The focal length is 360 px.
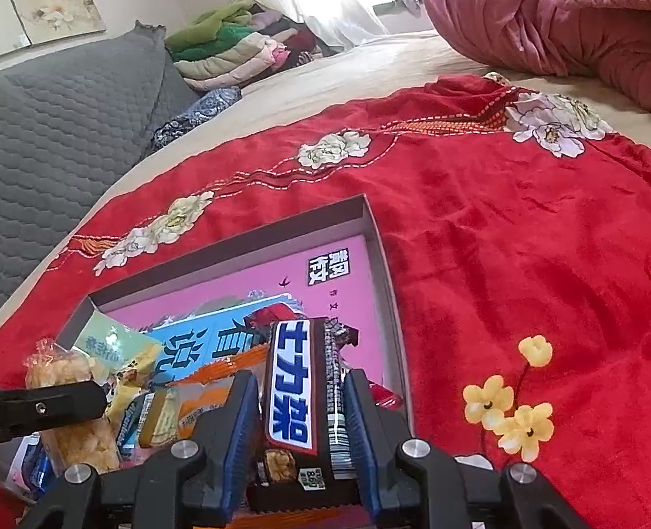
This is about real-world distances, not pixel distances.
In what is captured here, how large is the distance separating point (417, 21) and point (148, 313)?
9.210ft

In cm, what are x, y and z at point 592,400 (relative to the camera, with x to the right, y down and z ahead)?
(11.8, 5.6, 11.7)

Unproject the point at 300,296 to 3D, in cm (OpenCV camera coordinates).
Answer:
(-1.7, 2.2, 24.2)

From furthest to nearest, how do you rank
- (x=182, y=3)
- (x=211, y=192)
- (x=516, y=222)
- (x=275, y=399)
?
(x=182, y=3), (x=211, y=192), (x=516, y=222), (x=275, y=399)

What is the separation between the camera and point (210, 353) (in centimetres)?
22.4

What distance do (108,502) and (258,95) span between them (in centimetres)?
129.7

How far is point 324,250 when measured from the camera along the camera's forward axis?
0.275 m

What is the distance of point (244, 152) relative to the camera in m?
0.552

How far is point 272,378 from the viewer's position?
0.365 feet

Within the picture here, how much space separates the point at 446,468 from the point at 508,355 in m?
0.097

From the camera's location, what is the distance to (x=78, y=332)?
0.293 m

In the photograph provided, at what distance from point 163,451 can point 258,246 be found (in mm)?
226

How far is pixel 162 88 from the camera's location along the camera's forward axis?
1.358m

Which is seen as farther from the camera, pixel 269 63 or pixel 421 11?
pixel 421 11

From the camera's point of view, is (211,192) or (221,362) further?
(211,192)

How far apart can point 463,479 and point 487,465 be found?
0.066 metres

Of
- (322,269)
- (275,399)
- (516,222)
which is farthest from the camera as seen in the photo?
(322,269)

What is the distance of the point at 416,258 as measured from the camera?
22.6 cm

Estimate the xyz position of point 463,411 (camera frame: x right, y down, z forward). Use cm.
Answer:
(6.0, 6.1, 13.6)

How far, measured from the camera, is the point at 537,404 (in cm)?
12.5

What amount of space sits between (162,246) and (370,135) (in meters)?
0.284

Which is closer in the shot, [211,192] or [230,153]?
[211,192]

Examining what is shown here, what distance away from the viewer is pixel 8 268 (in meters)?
0.576
